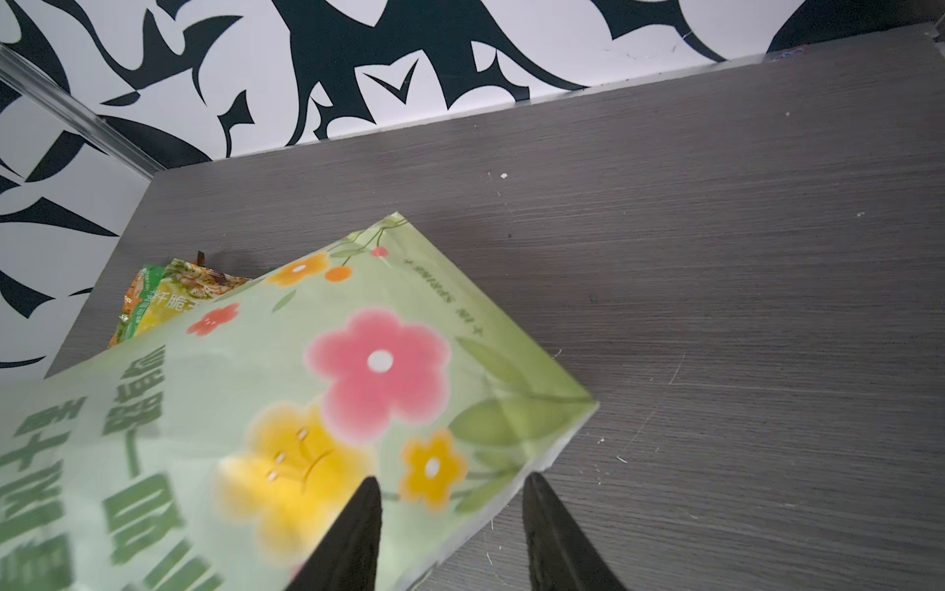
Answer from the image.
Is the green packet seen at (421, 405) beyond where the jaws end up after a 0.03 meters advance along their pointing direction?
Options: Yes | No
Yes
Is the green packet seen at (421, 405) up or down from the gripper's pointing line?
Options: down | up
down
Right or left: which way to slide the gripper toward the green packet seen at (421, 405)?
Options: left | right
left
